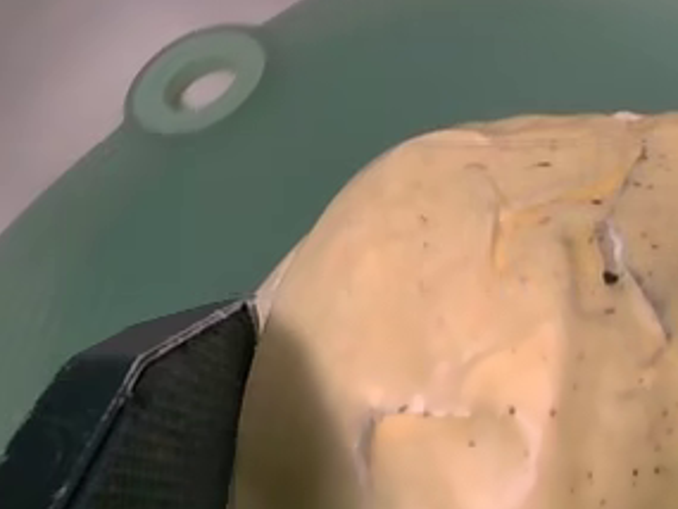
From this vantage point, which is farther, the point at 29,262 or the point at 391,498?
the point at 29,262

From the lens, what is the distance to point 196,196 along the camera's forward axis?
0.701 ft

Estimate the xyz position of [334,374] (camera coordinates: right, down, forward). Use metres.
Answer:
(0.000, 0.011, 0.088)

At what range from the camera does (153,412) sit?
0.076 metres

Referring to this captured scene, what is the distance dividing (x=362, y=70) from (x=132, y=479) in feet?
0.517

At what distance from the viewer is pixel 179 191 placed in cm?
21.7

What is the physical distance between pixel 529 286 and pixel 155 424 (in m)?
0.033

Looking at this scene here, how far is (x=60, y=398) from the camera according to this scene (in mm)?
74

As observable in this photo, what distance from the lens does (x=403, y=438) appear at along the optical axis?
3.19 inches

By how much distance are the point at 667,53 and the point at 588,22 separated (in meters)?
0.020

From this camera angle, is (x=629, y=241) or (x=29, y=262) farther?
(x=29, y=262)

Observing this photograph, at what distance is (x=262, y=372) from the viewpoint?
0.312 ft

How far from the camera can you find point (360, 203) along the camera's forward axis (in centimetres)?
9.9

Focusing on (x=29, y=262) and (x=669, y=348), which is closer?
(x=669, y=348)

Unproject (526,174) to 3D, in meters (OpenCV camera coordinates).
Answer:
(0.019, -0.008, 0.093)

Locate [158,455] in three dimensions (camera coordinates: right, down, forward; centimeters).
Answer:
(-1.4, 1.6, 7.6)

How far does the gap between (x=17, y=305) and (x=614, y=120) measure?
15.6cm

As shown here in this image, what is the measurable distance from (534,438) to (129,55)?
0.655ft

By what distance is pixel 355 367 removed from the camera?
0.285 feet

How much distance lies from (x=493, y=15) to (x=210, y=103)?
69 millimetres

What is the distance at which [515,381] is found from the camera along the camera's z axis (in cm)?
7.8
